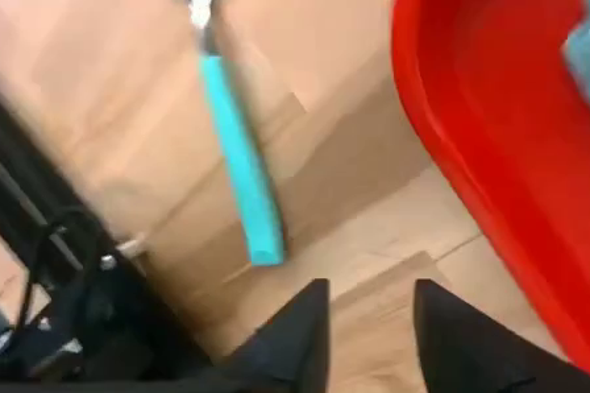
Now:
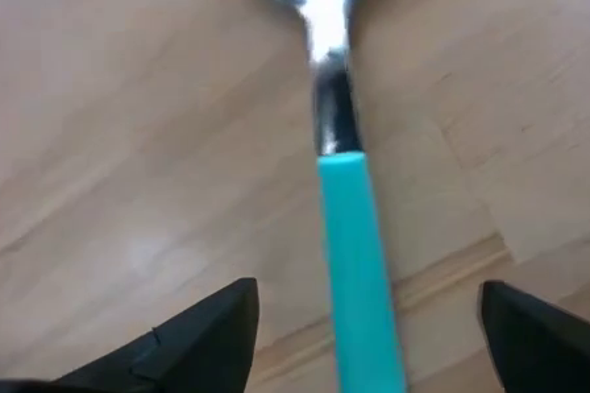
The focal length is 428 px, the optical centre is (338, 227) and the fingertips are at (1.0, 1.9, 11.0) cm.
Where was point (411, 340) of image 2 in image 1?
[271, 161]
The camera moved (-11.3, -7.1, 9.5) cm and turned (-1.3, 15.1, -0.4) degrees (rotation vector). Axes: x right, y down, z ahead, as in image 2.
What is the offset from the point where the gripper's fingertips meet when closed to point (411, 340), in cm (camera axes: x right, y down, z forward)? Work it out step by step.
Same point in image 1: (271, 161)
Lens distortion: small
Corrected for the turn = (271, 161) rotated by (1.3, -15.1, 0.4) degrees = (147, 144)
Parallax in x = 147 - 411 = -264 px
Pixels from centre = 147 - 338 = -191 px
Depth = (focal length * move right - pixels from centre * move ahead) / parallax = (428 * (-11.3) - (-191) * 9.5) / (-264) = (-4836.4 - (-1814.5)) / (-264) = -3021.9 / (-264) = 11.4 cm
Right of the camera = (x - centre x) * depth / focal length = (411 - 338) * 11.4 / 428 = 1.9 cm
Down from the camera = (y - centre y) * depth / focal length = (340 - 227) * 11.4 / 428 = 3.0 cm
Offset = (right, down, depth) - fingertips = (1.9, 3.0, 11.4) - (1.0, 1.9, 11.0) = (0.9, 1.1, 0.4) cm
Would the fingertips close on that exact spot? maybe
